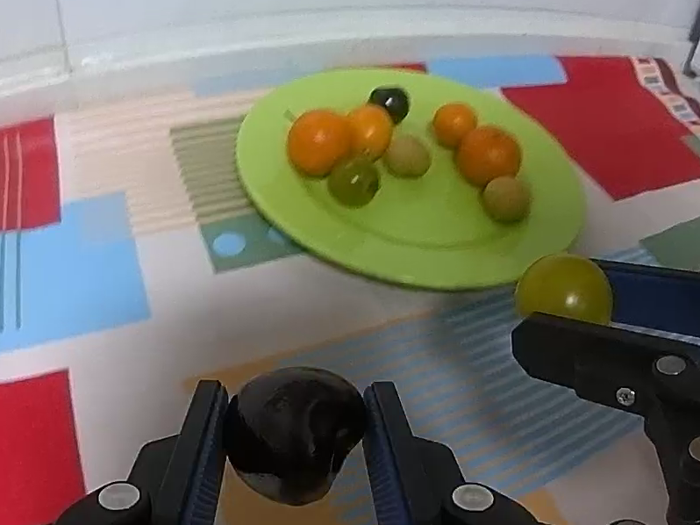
Planning a pinch grasp on the dark purple round fruit @ (293, 426): how wide is it? Use a full sentence.
In reality, the dark purple round fruit @ (293, 426) is 0.025 metres wide.

Which has the lower depth value, the green plate @ (425, 232) or the green round fruit @ (561, 284)? Use a full sentence.
Between the green plate @ (425, 232) and the green round fruit @ (561, 284), the one closer to the camera is the green round fruit.

What's the distance between the green round fruit @ (561, 284) and the green plate @ (425, 232)? Use a full sentence.
The 3D distance between the green round fruit @ (561, 284) and the green plate @ (425, 232) comes to 0.165 metres.

